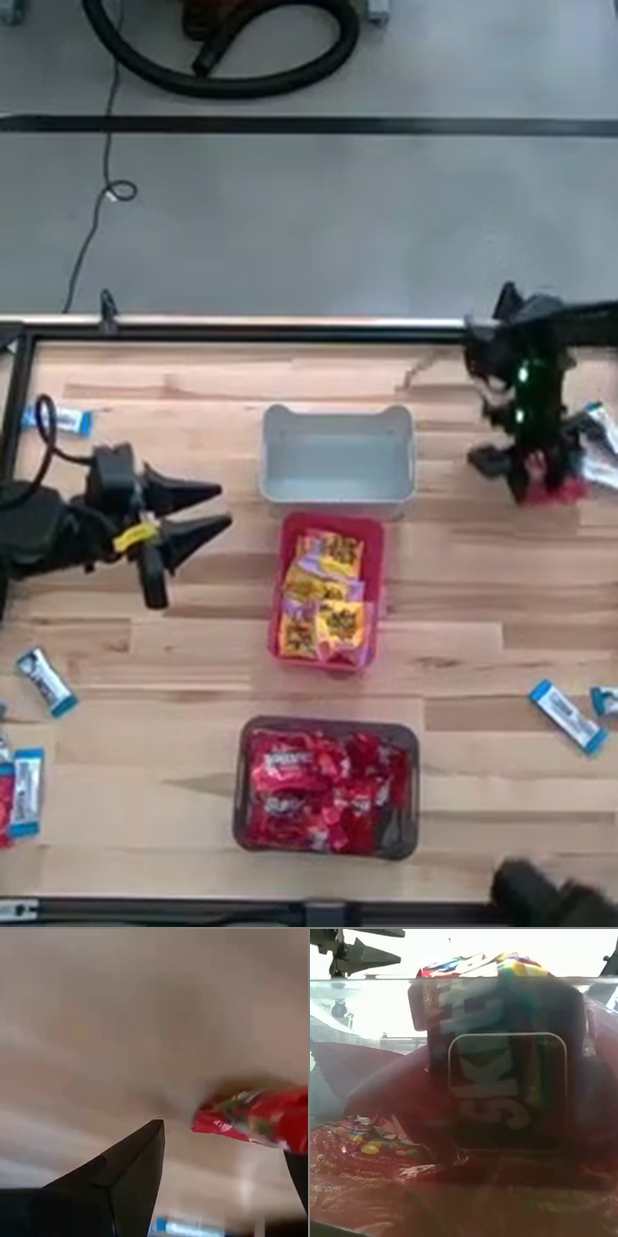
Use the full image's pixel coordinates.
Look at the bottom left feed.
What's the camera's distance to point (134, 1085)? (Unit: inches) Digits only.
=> 3.2
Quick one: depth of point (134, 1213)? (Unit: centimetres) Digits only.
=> 7.3
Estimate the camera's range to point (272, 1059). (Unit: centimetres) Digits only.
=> 5.9
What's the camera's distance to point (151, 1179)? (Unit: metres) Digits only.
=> 0.085
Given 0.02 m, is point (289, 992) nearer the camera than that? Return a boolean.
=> False
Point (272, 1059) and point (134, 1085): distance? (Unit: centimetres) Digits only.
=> 3.8
